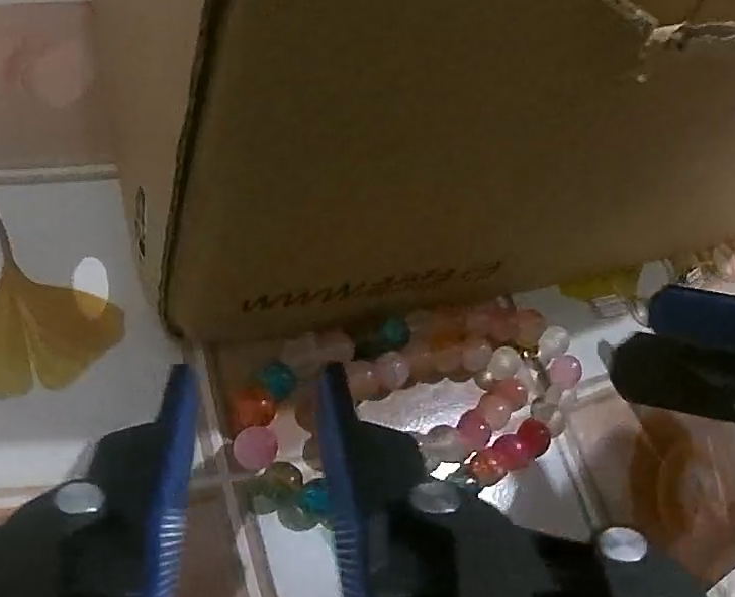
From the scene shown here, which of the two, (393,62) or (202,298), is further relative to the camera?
(202,298)

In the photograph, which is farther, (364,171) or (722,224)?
(722,224)

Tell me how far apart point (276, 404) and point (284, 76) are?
8.6cm

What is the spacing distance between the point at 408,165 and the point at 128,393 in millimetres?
82

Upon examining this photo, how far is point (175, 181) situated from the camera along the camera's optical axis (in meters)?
0.100

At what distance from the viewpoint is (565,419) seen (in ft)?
0.575

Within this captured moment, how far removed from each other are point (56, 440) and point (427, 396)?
0.306 ft

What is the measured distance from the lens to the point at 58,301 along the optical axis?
0.141 meters

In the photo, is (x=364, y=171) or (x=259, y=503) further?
(x=259, y=503)

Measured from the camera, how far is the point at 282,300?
13.9 centimetres

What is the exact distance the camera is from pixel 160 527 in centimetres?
7.7

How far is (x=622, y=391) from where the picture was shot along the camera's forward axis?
163 millimetres

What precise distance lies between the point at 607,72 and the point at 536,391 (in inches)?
3.87

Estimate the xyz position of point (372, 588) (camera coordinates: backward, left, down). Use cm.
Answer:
(-7.2, -0.2, 3.6)

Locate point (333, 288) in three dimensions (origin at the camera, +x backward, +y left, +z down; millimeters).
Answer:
(-143, 8, -2)

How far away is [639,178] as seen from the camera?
6.01 inches

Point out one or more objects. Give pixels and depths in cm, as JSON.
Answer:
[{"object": "cardboard box", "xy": [455, 132], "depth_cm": 10.7}]

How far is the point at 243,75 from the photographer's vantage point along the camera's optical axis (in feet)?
0.263
